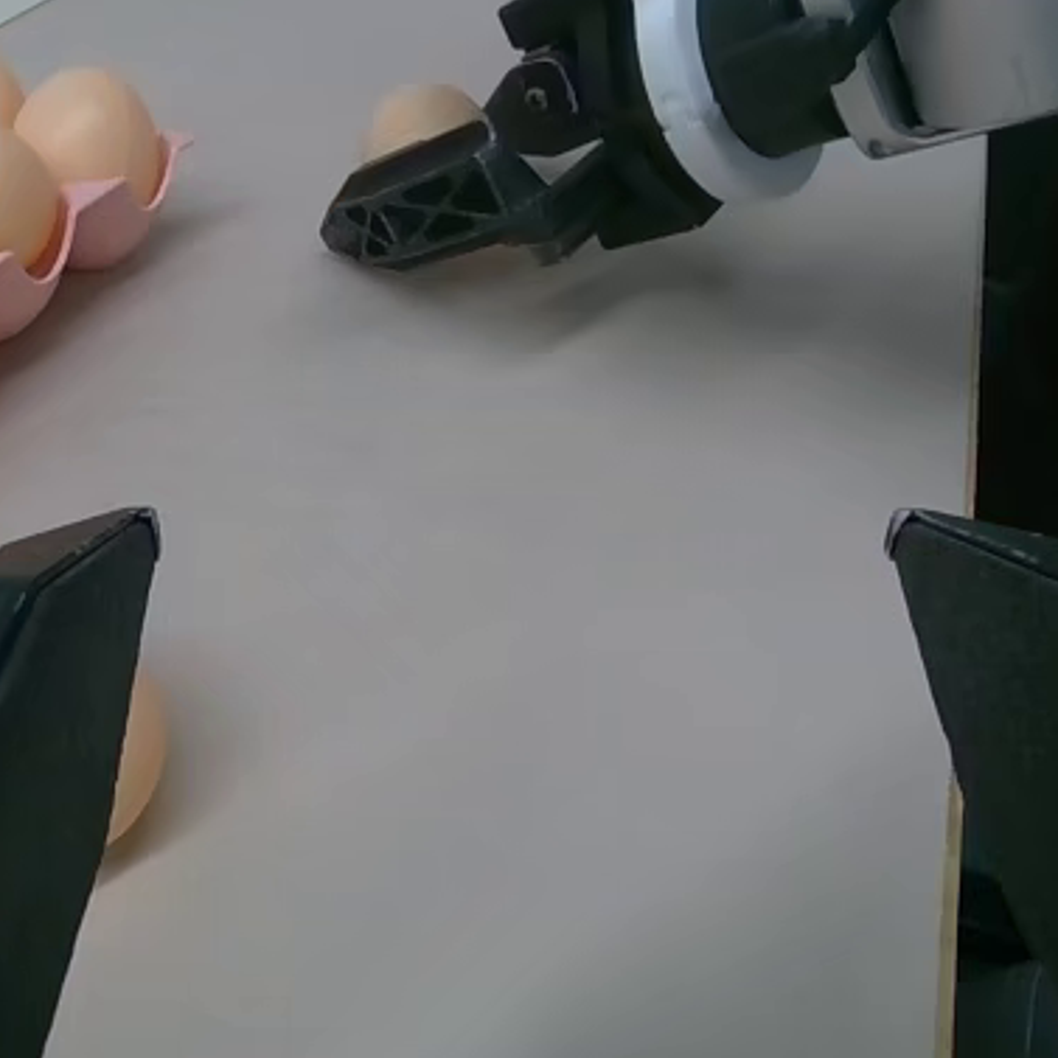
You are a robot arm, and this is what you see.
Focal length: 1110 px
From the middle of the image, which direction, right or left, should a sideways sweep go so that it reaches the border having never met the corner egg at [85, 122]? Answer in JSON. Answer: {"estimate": "right"}
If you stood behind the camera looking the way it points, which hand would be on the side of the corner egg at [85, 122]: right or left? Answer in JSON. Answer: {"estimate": "left"}
